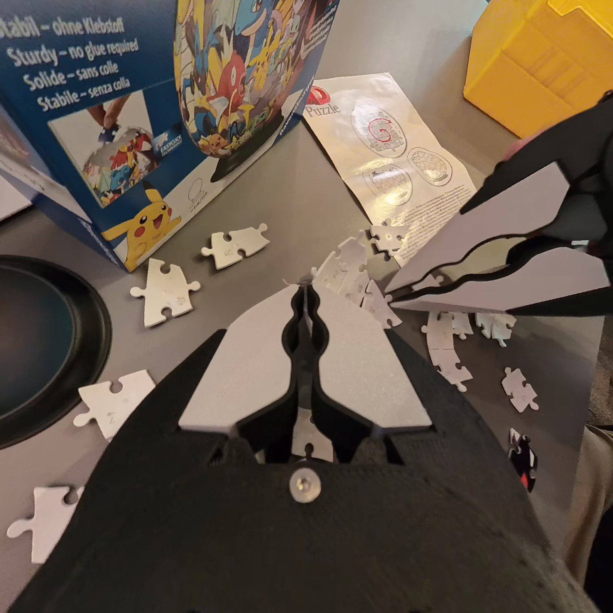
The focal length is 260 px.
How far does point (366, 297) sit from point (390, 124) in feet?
0.658

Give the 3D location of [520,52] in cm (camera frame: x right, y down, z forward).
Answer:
(22.9, -27.1, 27.5)

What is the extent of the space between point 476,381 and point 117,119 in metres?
0.261

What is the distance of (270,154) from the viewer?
204 millimetres

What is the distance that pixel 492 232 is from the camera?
0.135 meters

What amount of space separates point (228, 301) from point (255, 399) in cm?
10.2

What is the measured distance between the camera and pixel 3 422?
107mm

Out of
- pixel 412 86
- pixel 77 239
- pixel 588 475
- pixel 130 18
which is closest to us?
pixel 130 18

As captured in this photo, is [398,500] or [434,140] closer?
[398,500]

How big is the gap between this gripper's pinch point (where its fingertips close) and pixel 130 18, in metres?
0.110

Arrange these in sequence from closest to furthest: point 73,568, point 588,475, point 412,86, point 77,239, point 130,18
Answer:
point 73,568 < point 130,18 < point 77,239 < point 588,475 < point 412,86

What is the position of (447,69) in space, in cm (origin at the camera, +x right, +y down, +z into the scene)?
(18.5, -31.2, 33.8)

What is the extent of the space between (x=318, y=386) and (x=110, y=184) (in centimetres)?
10.5

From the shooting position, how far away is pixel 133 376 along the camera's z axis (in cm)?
13.2

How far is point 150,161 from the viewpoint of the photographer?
0.349 feet

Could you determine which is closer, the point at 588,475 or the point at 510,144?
the point at 588,475

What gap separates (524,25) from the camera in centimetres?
25.7

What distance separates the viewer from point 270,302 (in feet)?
0.358

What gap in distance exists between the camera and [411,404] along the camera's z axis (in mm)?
68

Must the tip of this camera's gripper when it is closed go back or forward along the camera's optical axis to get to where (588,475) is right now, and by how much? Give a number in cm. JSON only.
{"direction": "forward", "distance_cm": 9.6}

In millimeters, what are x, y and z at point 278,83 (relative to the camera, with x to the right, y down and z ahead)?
(-17, -134, 155)

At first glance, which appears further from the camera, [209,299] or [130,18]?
[209,299]

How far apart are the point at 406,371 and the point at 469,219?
0.107m

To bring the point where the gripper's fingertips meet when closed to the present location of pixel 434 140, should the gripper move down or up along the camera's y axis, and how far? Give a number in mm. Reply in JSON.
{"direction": "up", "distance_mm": 173}

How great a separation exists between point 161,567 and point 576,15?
46.2cm

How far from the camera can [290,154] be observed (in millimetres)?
211

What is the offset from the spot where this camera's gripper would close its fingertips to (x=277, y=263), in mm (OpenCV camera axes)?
(-20, -19, 37)
